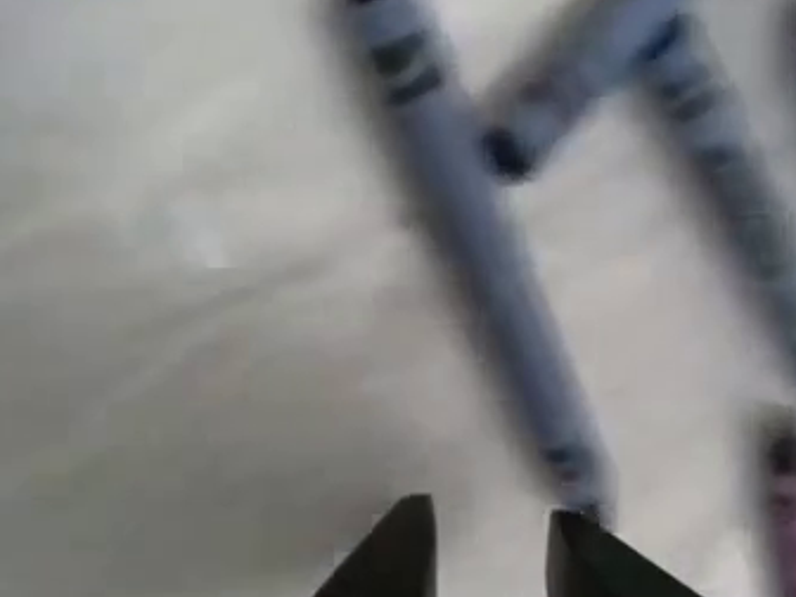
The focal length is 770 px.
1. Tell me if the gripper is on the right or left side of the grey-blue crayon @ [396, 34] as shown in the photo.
Right
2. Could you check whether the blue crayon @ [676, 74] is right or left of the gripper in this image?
Right
